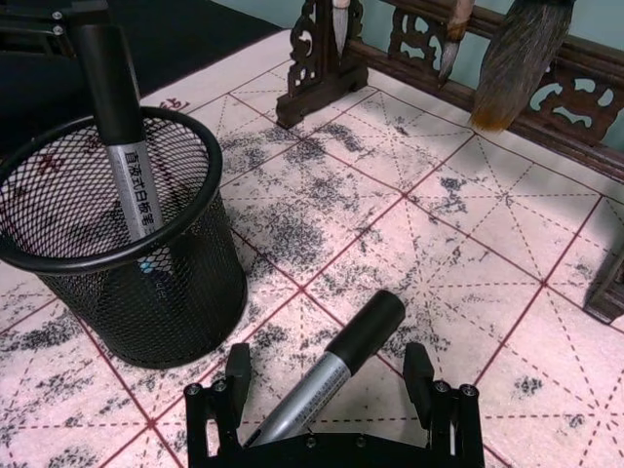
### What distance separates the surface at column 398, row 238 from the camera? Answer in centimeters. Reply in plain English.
Measured from the camera, the surface at column 398, row 238 is 24.2 centimeters away.

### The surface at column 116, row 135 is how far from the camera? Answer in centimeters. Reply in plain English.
Measured from the camera, the surface at column 116, row 135 is 15.9 centimeters away.

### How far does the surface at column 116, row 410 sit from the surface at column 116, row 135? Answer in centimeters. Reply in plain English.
Going straight from the surface at column 116, row 135 to the surface at column 116, row 410 covers 12.8 centimeters.

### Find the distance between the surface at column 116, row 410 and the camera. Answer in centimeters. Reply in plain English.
Judging by eye, the surface at column 116, row 410 is 18.1 centimeters from the camera.

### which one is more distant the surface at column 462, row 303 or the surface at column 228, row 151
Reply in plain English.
Given the surface at column 462, row 303 and the surface at column 228, row 151, the farther one from the lens is the surface at column 228, row 151.

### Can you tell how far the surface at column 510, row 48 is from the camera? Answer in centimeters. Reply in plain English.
The surface at column 510, row 48 appears at a camera distance of 17.9 centimeters.

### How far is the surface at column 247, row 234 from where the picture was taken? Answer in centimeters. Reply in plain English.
Measured from the camera, the surface at column 247, row 234 is 24.6 centimeters away.

